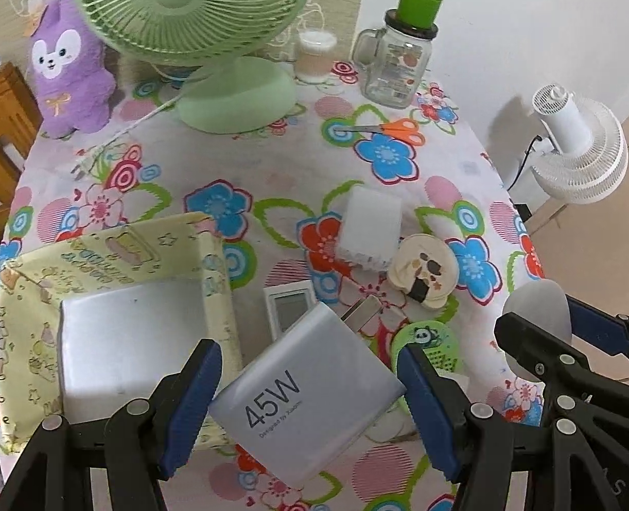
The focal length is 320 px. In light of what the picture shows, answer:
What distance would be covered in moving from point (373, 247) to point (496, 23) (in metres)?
0.56

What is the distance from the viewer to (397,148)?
39.2 centimetres

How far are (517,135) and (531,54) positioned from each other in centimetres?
31.5

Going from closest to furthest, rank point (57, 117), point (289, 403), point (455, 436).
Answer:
1. point (455, 436)
2. point (289, 403)
3. point (57, 117)

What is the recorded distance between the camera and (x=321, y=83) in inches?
17.21

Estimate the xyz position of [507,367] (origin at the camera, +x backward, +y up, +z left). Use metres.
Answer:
(-0.283, -0.121, -0.212)

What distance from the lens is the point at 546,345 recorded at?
0.333ft

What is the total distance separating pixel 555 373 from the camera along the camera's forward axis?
8.7cm

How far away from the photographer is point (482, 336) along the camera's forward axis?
296 millimetres

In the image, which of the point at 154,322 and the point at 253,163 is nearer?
the point at 154,322

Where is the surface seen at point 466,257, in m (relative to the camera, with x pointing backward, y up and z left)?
(-0.331, -0.002, -0.173)

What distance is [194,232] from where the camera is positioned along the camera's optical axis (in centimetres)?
21.6

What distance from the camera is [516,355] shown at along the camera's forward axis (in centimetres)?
11.7

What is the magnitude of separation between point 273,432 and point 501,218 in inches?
15.53

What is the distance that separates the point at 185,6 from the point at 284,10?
8.7 centimetres

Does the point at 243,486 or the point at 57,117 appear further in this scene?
the point at 57,117

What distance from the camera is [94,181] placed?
32.1 centimetres

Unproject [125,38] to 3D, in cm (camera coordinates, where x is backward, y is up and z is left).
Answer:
(-19.8, 19.9, 16.9)

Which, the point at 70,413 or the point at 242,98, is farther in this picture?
the point at 242,98

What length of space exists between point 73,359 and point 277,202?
0.27 m

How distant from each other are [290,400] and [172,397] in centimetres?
3.8

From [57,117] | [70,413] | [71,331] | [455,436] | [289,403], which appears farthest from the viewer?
[57,117]

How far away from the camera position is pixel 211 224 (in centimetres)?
21.3
